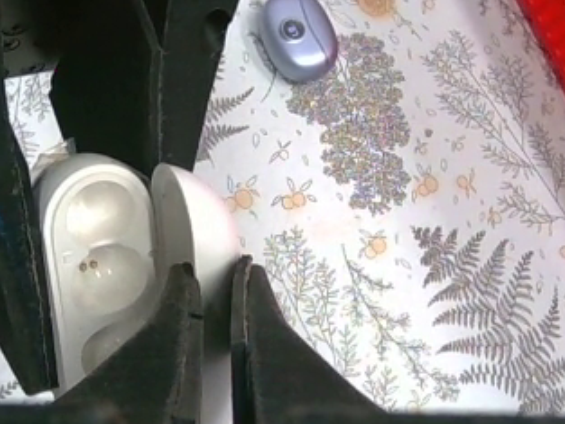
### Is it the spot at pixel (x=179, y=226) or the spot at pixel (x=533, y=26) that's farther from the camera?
the spot at pixel (x=533, y=26)

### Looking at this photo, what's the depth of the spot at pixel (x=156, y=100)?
142 millimeters

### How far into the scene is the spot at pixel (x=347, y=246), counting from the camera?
470 millimeters

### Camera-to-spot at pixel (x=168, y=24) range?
134 millimeters

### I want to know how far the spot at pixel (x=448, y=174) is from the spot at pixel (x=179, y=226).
383 millimeters

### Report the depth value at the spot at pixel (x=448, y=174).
501 millimeters

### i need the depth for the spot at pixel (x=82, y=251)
145 millimeters

